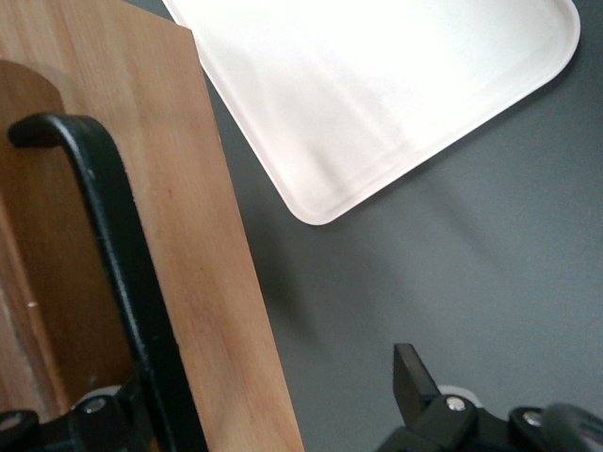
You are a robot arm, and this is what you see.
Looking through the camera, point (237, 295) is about 18.8 cm away.
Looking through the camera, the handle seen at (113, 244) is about 10.6 cm away.
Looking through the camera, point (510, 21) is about 27.2 cm away.
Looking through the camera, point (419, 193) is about 32.5 cm away.
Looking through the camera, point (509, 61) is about 27.7 cm away.
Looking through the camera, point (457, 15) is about 28.5 cm away.
